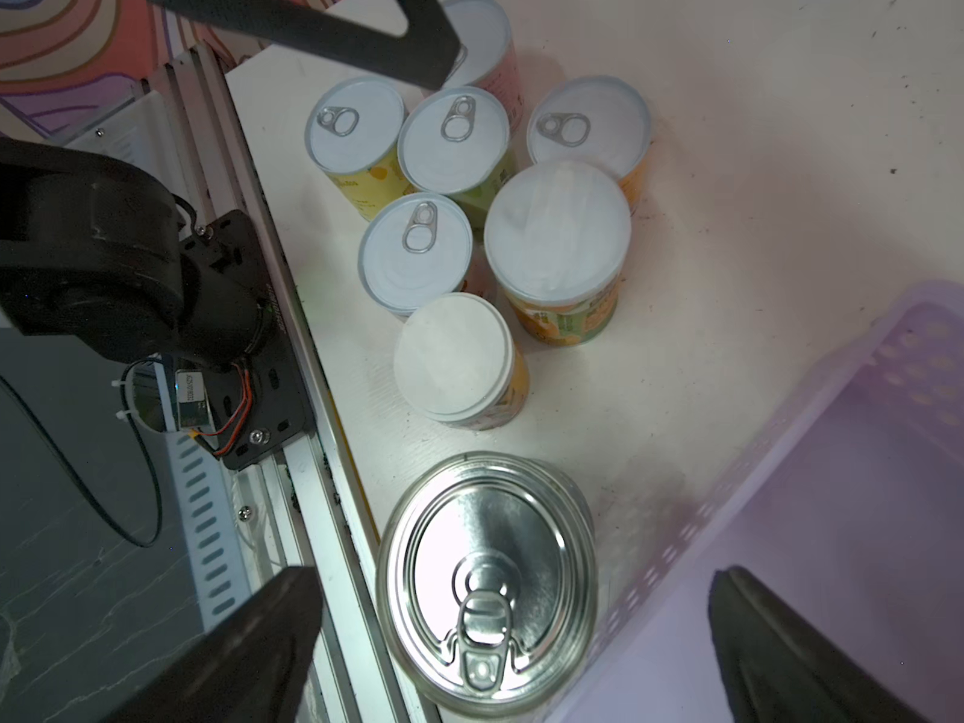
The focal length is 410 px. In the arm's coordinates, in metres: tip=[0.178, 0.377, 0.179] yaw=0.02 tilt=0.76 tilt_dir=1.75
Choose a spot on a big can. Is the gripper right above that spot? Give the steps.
Big can: at (487, 583)
Where the gripper would land: (548, 549)
Offset right in the image ≈ -0.024 m
Offset up in the image ≈ -0.014 m
Image right, in the arm's axes = (cos(yaw), sin(yaw)) = (cos(0.02), sin(0.02)) = (1.000, 0.020)
Image up, in the arm's axes = (-sin(yaw), cos(yaw)) = (-0.020, 1.000)
Move = offset right × image right + offset up × image up = -0.024 × (1.000, 0.020) + (-0.014) × (-0.020, 1.000) = (-0.024, -0.014) m
Target = tip + move = (0.178, 0.377) + (-0.024, -0.014) = (0.154, 0.363) m
Length of the move = √((-0.024)² + (-0.014)²) = 0.028 m
Lined up (within 0.02 m)? 0.028 ≥ 0.02, so no
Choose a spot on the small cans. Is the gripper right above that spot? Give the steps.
Small cans: at (453, 141)
Where the gripper would land: (548, 549)
Offset right in the image ≈ -0.063 m
Offset up in the image ≈ 0.221 m
Image right, in the arm's axes = (cos(yaw), sin(yaw)) = (cos(0.02), sin(0.02)) = (1.000, 0.020)
Image up, in the arm's axes = (-sin(yaw), cos(yaw)) = (-0.020, 1.000)
Move = offset right × image right + offset up × image up = -0.063 × (1.000, 0.020) + 0.221 × (-0.020, 1.000) = (-0.067, 0.220) m
Target = tip + move = (0.178, 0.377) + (-0.067, 0.220) = (0.111, 0.597) m
Length of the move = √((-0.067)² + 0.220²) = 0.230 m
Lined up (within 0.02 m)? 0.230 ≥ 0.02, so no
